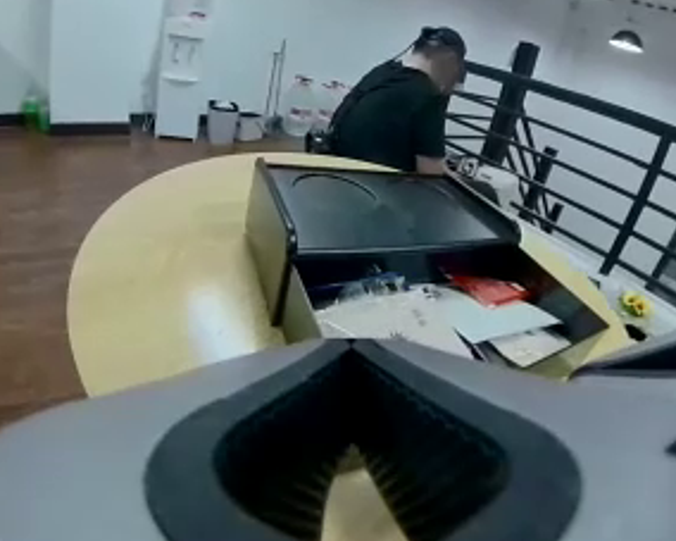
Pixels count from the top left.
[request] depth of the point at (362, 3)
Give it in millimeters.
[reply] approximately 2553 millimeters
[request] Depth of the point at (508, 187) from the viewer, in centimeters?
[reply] approximately 181.2 centimeters
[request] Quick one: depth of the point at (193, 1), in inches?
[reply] approximately 69.5 inches
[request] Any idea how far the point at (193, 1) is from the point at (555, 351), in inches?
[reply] approximately 100.2 inches
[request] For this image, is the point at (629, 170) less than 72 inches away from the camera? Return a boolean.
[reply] false
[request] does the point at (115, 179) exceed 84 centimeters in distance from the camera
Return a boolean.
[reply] true
